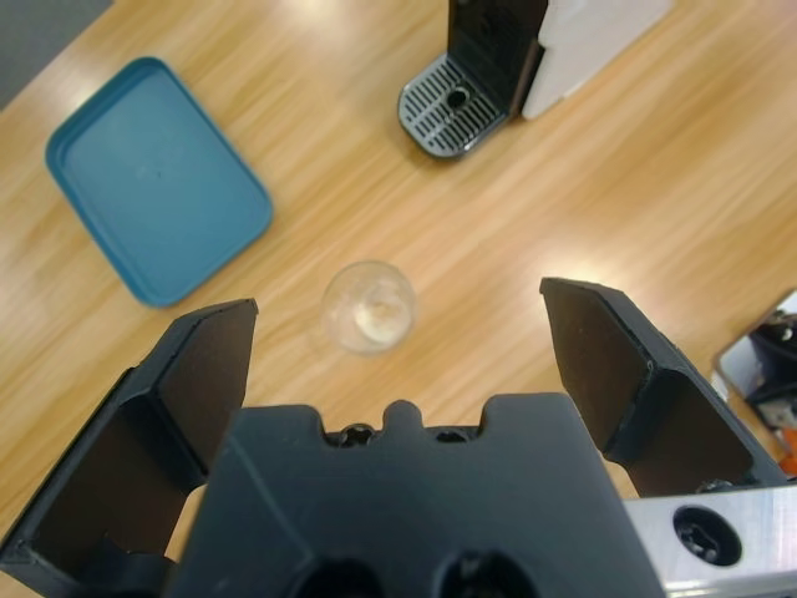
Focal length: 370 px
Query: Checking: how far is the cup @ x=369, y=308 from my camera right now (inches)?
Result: Depth: 14.0 in.
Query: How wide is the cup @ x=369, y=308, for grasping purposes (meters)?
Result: 0.091 m
